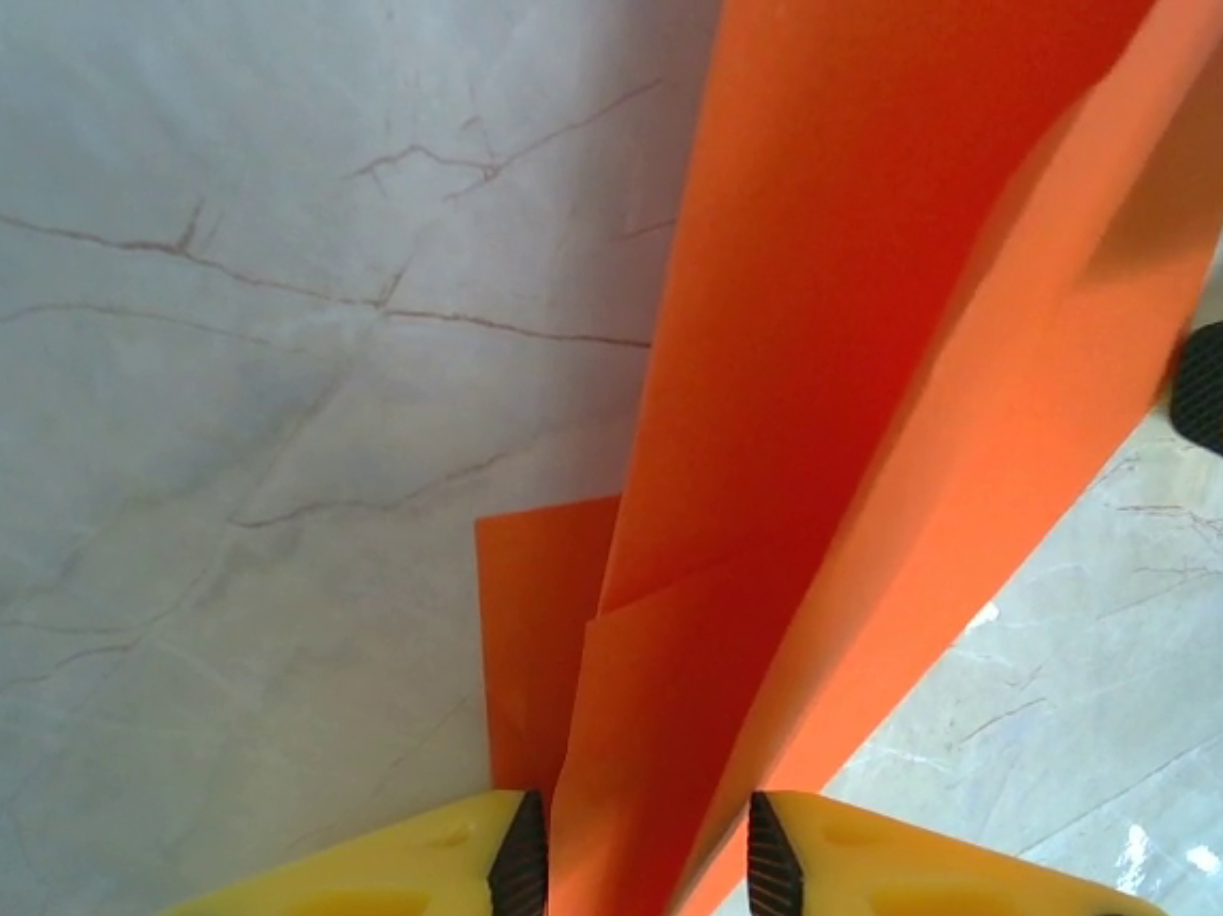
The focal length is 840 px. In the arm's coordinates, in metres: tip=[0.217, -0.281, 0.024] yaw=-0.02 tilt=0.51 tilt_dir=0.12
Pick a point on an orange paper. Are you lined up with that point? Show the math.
Orange paper: at (886, 428)
Spot straight below the gripper: (620, 799)
Error right in the picture ~ 0.032 m
Error up in the picture ~ 0.042 m
Picture right, in the arm's axes = (cos(yaw), sin(yaw)) = (cos(-0.02), sin(-0.02)) = (1.000, -0.020)
Picture up, in the arm's axes = (-sin(yaw), cos(yaw)) = (0.020, 1.000)
Move = error right * picture right + error up * picture up = 0.032 * (1.000, -0.020) + 0.042 * (0.020, 1.000) = (0.033, 0.041) m
New position = tip + move = (0.217, -0.281) + (0.033, 0.041) = (0.250, -0.240) m
Distance to move = sqrt(0.033**2 + 0.041**2) = 0.053 m
Lined up (within 0.02 m)? 0.053 >= 0.02, so no
